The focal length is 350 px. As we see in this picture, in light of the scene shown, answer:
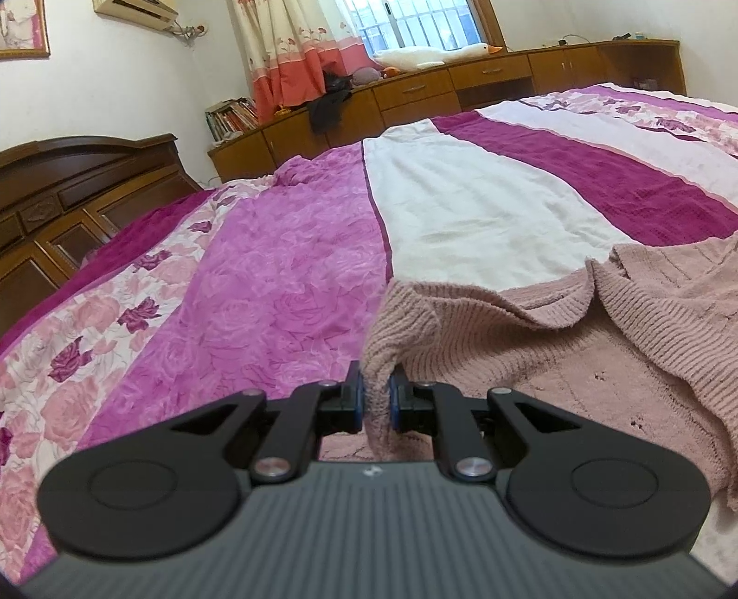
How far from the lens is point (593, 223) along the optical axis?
0.35 m

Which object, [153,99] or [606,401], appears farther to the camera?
[153,99]

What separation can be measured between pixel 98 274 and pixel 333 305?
605 mm

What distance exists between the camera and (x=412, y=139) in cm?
103.7

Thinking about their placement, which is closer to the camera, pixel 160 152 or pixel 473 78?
pixel 160 152

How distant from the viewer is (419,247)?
0.41m

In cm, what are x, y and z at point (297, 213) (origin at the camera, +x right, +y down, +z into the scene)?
(-16.1, -19.1, 74.1)

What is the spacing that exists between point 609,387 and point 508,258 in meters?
0.21

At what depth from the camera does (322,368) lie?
314 millimetres

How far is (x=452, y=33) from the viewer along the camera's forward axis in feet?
7.21

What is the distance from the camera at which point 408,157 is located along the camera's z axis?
2.744ft

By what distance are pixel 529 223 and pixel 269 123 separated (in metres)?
2.12

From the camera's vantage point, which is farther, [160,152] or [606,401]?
[160,152]

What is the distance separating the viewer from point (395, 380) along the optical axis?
4.90 inches

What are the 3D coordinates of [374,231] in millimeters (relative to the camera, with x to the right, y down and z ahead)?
(8, -101, 509)

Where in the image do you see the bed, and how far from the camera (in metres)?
(285, 276), 0.484 metres

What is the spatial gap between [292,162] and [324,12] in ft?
5.47

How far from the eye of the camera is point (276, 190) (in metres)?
1.10
